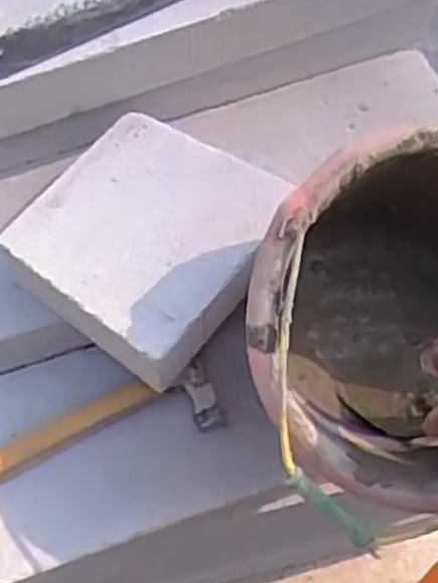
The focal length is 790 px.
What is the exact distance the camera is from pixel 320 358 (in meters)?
0.782

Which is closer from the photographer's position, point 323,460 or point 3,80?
point 323,460

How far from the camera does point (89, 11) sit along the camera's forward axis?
0.753m

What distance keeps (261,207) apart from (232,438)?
230mm

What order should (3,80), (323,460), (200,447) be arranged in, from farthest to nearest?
(200,447), (3,80), (323,460)

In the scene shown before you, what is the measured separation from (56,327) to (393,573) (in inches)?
35.23

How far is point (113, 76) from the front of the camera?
76.7cm

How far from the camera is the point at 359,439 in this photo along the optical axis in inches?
27.61

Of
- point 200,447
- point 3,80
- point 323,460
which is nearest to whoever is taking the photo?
point 323,460

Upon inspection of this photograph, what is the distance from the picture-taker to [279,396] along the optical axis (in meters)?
0.605

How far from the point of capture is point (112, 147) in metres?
0.775

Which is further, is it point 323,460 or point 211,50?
point 211,50

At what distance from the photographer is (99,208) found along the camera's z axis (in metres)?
0.744

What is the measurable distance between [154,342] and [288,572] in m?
0.889

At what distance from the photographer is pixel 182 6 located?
0.750m

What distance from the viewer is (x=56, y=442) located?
30.82 inches

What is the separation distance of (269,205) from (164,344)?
16.7cm

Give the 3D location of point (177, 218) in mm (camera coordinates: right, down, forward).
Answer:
(-38, -68, 733)

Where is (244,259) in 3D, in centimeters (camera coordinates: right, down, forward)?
(2.3, -2.9, 72.1)

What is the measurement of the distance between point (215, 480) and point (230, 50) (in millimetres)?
434

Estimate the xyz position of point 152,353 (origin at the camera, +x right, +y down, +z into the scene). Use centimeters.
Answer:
(-5.7, 5.3, 67.8)

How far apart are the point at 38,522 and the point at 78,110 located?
409 mm
